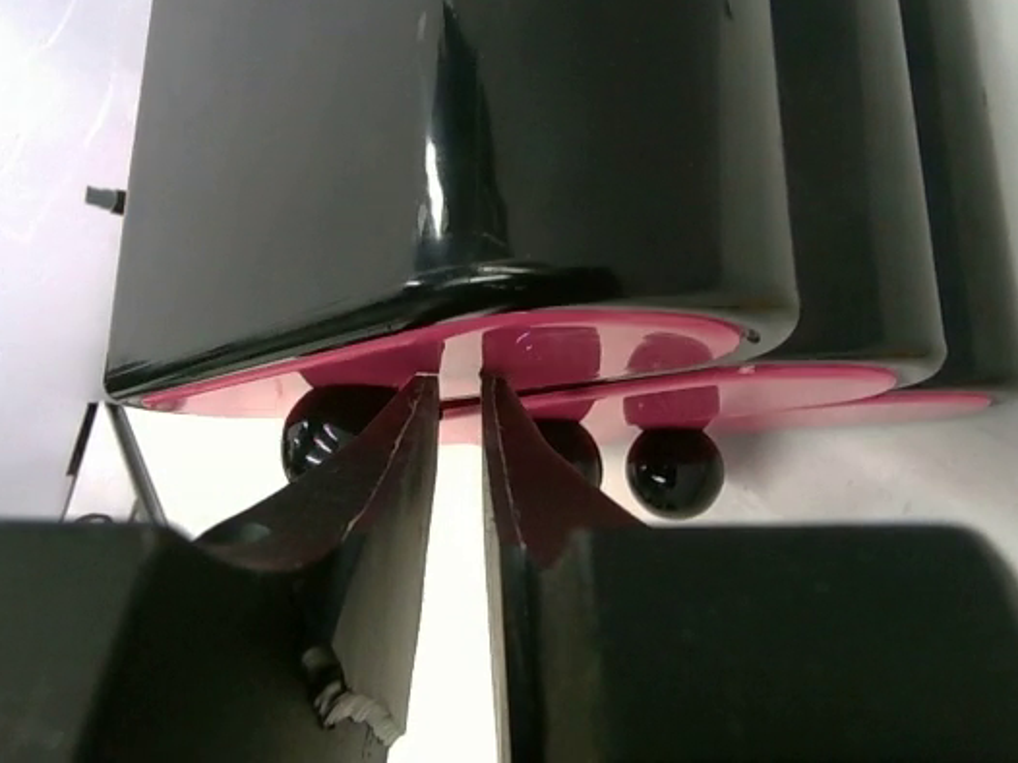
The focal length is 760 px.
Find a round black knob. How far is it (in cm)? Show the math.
Pixel: (676, 471)
Opposite edges: (626, 473), (722, 473)
Apparent span = 722 − 626 = 96 px
True span ≈ 2.9 cm
Depth = focal length × true span / apparent span = 760 × 2.9 / 96 = 23.0 cm
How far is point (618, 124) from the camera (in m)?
0.096
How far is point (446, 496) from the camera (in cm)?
37.2
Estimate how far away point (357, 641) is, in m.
0.068
